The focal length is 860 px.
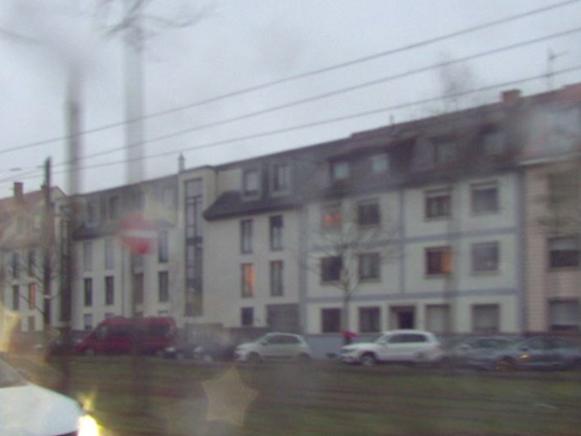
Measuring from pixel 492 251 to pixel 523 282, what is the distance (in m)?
4.98

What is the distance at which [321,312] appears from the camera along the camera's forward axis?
2015 inches

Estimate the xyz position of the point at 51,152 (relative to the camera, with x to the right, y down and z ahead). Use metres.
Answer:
(-3.18, -0.84, 11.43)

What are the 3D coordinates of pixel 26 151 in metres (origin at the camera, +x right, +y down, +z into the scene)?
(-3.51, -0.85, 11.39)

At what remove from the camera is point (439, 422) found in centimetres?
1164

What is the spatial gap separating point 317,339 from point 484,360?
20976 mm

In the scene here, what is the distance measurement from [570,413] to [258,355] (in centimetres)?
2697

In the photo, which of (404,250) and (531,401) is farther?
(404,250)

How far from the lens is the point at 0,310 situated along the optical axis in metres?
77.4

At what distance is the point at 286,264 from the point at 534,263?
16.6 metres

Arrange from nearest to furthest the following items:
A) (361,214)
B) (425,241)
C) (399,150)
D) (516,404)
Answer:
(516,404)
(361,214)
(425,241)
(399,150)

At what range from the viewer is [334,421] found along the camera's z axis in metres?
11.6

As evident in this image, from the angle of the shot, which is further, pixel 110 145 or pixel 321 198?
pixel 321 198

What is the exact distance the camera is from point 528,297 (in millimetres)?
42298

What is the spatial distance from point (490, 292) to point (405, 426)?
111 feet

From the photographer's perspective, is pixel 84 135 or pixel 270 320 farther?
pixel 270 320

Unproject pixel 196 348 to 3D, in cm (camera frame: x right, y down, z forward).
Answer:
(-127, 172, 1140)

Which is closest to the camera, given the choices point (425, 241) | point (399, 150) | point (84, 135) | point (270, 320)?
point (84, 135)

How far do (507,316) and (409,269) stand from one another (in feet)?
21.2

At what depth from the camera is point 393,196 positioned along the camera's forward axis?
4845 centimetres

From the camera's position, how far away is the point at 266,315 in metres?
54.5

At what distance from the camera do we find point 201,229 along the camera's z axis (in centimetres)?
1164

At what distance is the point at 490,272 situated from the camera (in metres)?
43.9
